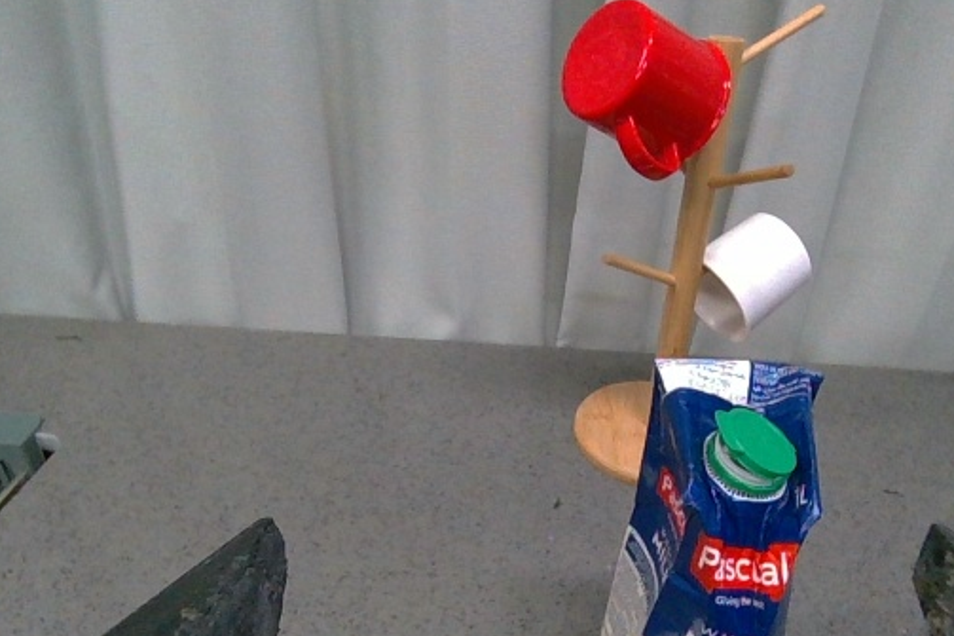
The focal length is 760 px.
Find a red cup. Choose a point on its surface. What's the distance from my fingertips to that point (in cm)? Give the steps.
Where the fingertips would meet: pixel (600, 548), depth: about 10.2 cm
Red cup: pixel (649, 84), depth: about 39.2 cm
Ahead = object depth - fingertip depth = 39.2 - 10.2 = 29.0 cm
Right of the fingertips: about 5.5 cm
Down from the fingertips: about -18.7 cm
Distance = sqrt(ahead^2 + right^2 + down^2) = sqrt(29.0^2 + 5.5^2 + (-18.7)^2) = 34.9 cm
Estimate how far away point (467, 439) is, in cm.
58.4
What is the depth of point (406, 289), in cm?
69.3
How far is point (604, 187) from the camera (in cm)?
61.6
